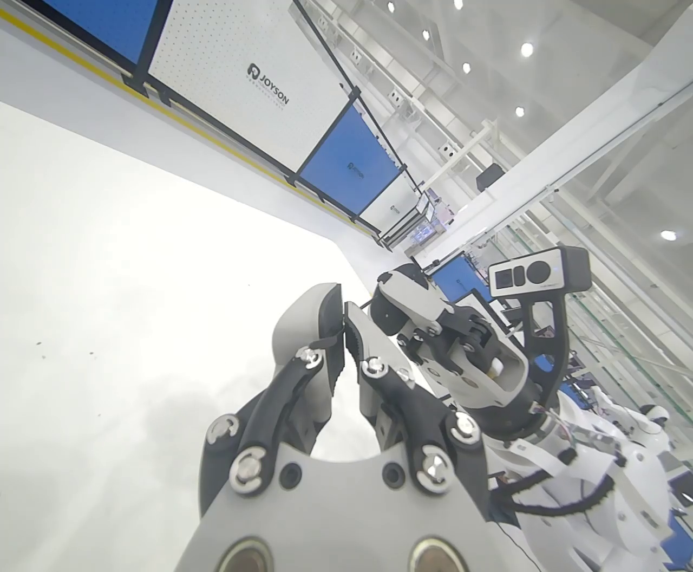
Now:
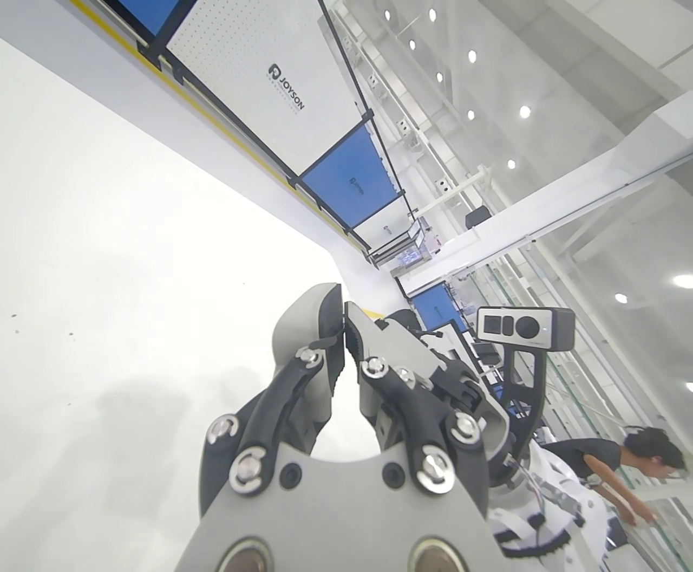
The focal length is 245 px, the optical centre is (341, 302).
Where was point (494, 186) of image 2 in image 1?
[503, 139]
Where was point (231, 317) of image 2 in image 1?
[242, 318]
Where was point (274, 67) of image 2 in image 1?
[252, 67]
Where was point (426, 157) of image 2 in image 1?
[425, 124]
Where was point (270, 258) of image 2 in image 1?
[274, 256]
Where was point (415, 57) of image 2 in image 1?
[396, 20]
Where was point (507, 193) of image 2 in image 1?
[519, 144]
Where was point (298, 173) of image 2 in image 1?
[294, 170]
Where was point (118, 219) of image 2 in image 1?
[120, 243]
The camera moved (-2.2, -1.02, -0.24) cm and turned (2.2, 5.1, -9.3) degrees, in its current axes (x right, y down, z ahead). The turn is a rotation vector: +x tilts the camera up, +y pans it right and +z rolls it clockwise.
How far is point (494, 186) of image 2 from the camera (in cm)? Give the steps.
Match in image 1: (503, 139)
Lens distortion: small
Without the rotation = (503, 139) rotated by (-2.2, -5.1, 9.3) degrees = (491, 185)
Parallax in x = 491 - 494 = -3 px, too small to triangulate
Depth ≈ 416.8 cm
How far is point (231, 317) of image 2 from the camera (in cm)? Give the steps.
Match in image 1: (242, 318)
Lens distortion: small
Without the rotation = (242, 318) rotated by (-2.2, -5.1, 9.3) degrees = (213, 310)
Parallax in x = 213 - 231 = -18 px
Pixels from centre = 213 - 341 = -128 px
Depth = (focal length * move right - pixels from centre * move ahead) / parallax = (245 * (-2.2) - (-128) * (-0.24)) / (-18) = (-539 - 30.72) / (-18) = -569.72 / (-18) = 31.7 cm
